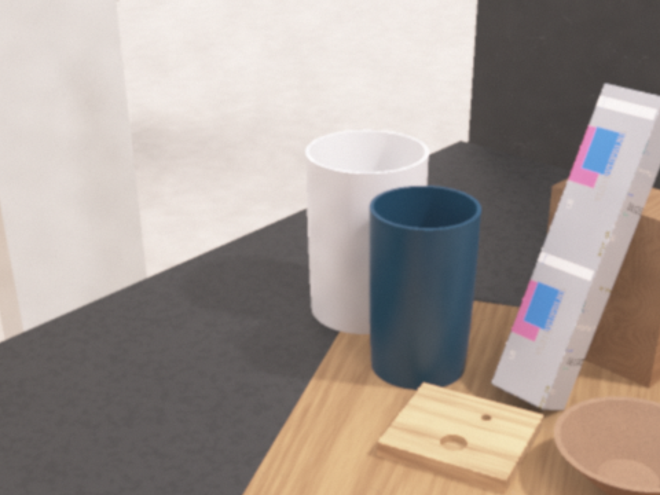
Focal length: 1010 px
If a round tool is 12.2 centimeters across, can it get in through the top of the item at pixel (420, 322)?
No.
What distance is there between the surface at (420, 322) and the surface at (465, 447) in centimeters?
9.3 centimeters.
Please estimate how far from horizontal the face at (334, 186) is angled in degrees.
90 degrees.
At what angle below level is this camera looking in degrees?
26 degrees.
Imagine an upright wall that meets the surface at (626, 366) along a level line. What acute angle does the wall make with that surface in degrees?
0 degrees.
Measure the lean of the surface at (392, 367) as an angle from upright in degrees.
3 degrees.
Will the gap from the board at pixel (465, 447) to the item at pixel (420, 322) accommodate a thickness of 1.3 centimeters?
No.
